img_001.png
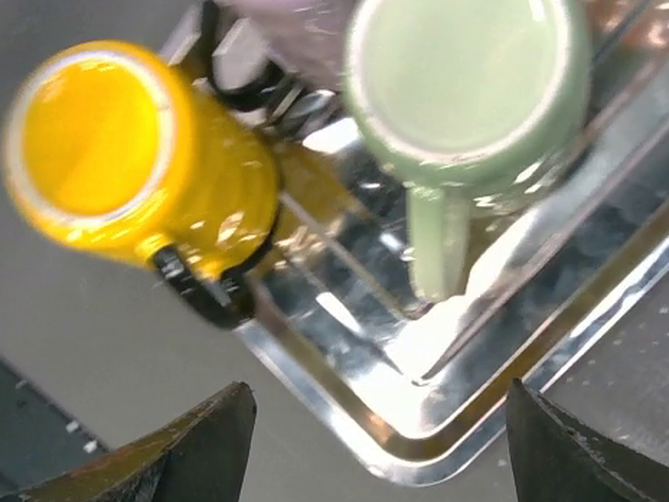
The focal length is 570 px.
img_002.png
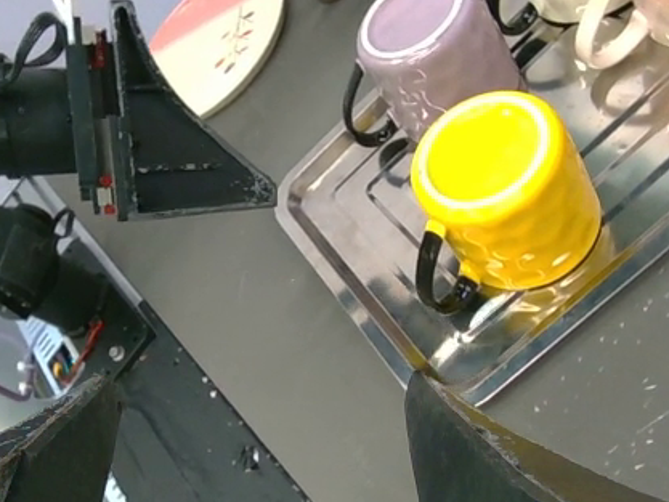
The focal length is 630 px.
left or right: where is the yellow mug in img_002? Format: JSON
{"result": "right"}
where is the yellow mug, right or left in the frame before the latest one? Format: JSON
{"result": "left"}
